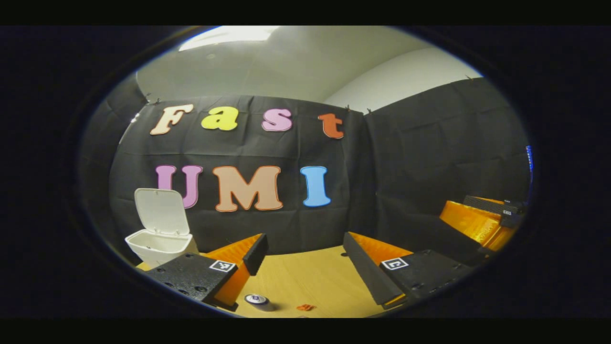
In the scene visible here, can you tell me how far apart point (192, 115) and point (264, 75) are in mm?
1546

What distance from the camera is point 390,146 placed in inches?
33.95

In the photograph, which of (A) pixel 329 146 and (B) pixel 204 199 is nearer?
(B) pixel 204 199

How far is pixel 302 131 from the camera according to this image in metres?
0.89

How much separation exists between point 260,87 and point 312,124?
1.71m

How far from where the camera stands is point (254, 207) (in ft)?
2.35

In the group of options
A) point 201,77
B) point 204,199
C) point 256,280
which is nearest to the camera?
point 256,280

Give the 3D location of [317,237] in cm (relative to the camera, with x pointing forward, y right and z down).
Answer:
(79.6, 7.1, 41.9)

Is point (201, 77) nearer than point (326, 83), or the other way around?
point (201, 77)

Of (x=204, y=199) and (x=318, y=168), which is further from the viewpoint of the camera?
(x=318, y=168)

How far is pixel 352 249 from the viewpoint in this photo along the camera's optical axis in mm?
116

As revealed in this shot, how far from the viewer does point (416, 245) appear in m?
0.65

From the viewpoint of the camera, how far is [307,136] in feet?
2.91

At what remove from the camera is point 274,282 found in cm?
45.0

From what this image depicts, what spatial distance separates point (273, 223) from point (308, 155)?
0.47 meters

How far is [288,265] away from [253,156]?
0.66 m

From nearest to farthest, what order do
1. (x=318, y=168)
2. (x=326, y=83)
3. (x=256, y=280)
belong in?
1. (x=256, y=280)
2. (x=318, y=168)
3. (x=326, y=83)

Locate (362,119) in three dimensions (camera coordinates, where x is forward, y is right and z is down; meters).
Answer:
(1.016, 0.435, -0.470)

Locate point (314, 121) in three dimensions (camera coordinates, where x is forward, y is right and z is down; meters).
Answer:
(0.939, 0.060, -0.395)

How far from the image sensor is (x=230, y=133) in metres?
0.74

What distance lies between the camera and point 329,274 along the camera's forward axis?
0.52 metres

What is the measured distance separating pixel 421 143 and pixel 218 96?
54.81 inches

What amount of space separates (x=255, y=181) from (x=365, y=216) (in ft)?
2.31
